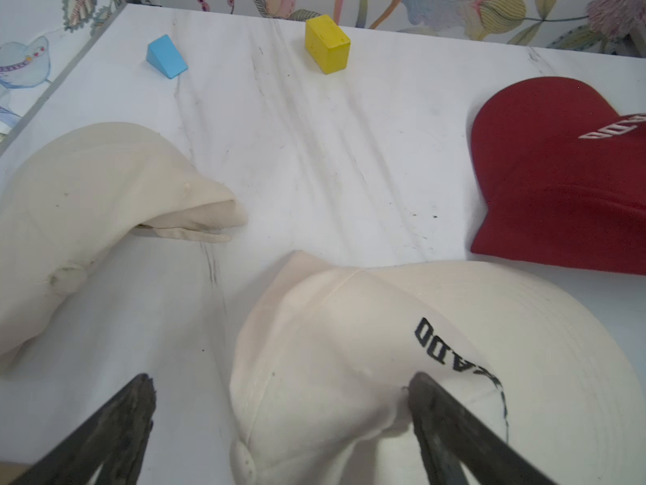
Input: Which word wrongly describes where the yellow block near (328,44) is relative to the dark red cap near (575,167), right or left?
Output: Right
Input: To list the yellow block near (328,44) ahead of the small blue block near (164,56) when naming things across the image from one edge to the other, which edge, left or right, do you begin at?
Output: Right
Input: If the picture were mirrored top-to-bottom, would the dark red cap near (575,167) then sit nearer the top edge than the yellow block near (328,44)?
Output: Yes
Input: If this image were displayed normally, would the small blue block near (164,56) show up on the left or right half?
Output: Left
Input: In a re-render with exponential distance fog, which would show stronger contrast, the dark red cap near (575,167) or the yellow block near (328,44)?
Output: The dark red cap
